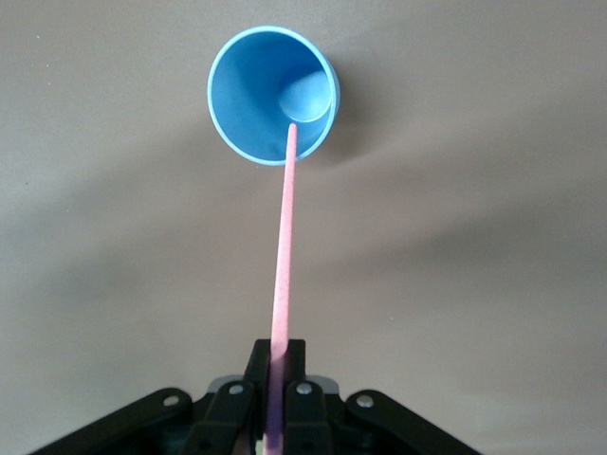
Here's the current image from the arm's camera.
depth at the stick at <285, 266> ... 17.4 centimeters.
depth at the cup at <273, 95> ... 30.9 centimeters.
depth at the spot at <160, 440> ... 10.2 centimeters.
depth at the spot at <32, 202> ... 41.4 centimeters.
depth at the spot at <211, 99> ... 22.9 centimeters.
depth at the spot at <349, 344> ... 40.3 centimeters.
